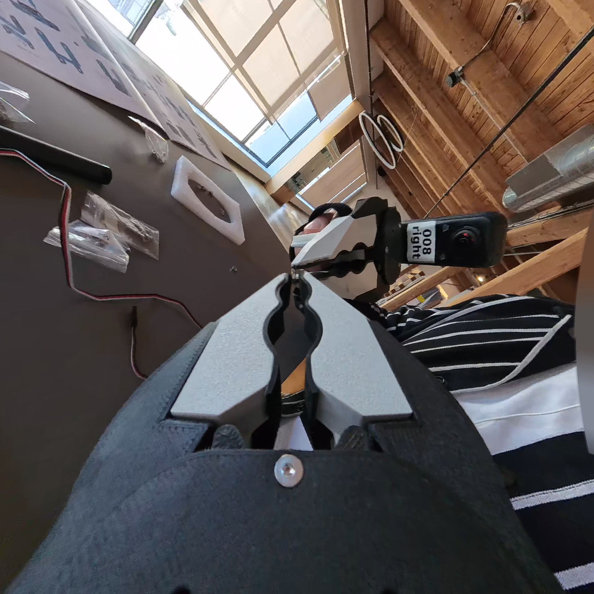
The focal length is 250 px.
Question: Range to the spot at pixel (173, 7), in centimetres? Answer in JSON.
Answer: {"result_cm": 280}

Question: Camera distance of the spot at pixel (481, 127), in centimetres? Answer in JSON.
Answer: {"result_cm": 363}

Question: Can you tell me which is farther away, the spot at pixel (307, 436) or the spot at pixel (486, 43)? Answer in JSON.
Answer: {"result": "spot at pixel (486, 43)"}

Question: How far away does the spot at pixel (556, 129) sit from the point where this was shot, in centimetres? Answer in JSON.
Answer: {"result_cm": 265}

